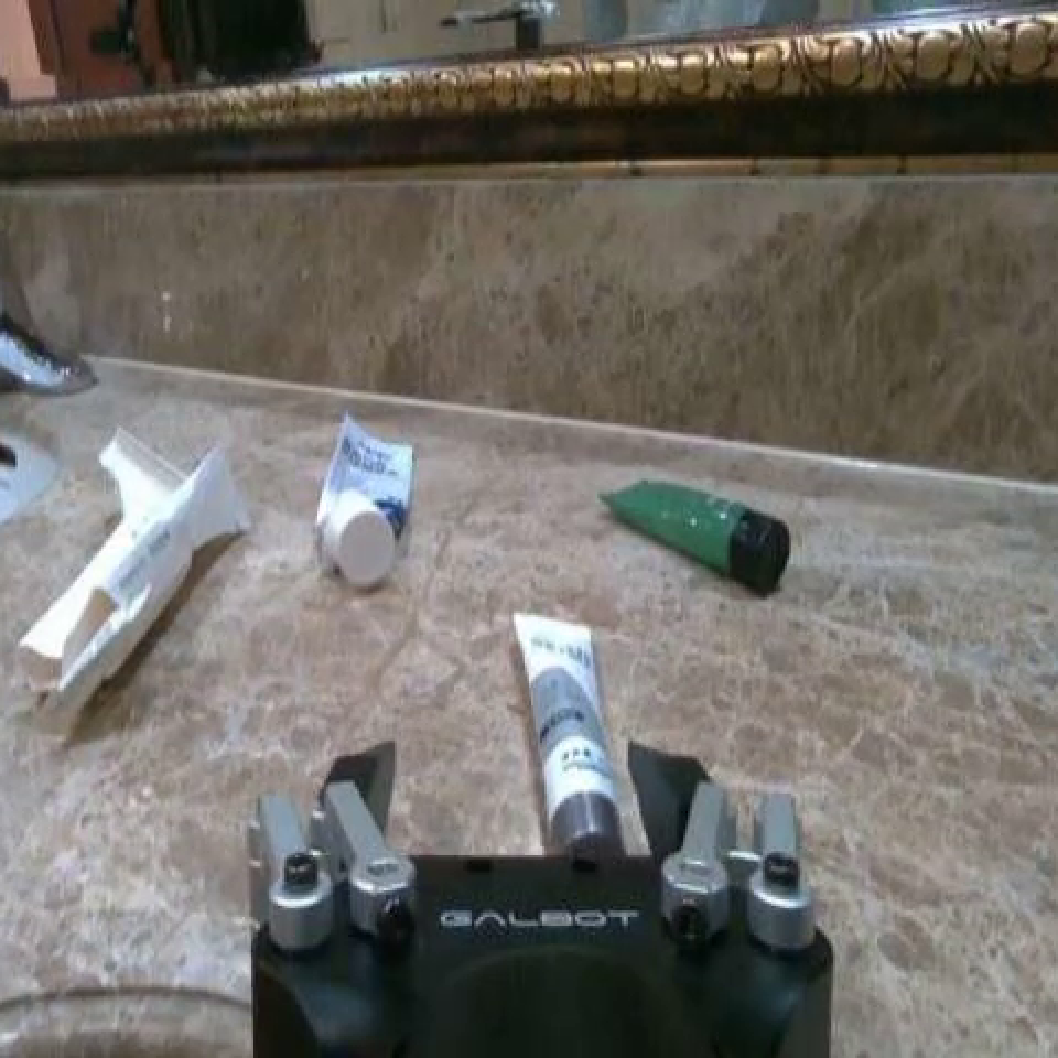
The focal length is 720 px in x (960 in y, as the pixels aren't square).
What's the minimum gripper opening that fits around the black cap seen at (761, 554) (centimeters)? I'd estimate 3 centimeters.
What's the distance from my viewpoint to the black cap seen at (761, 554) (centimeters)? It's roughly 32 centimeters from the lens.
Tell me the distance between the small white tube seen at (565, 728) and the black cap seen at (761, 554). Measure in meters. Straight line: 0.14 meters.
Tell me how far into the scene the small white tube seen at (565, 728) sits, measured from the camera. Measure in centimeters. It's roughly 24 centimeters from the lens.
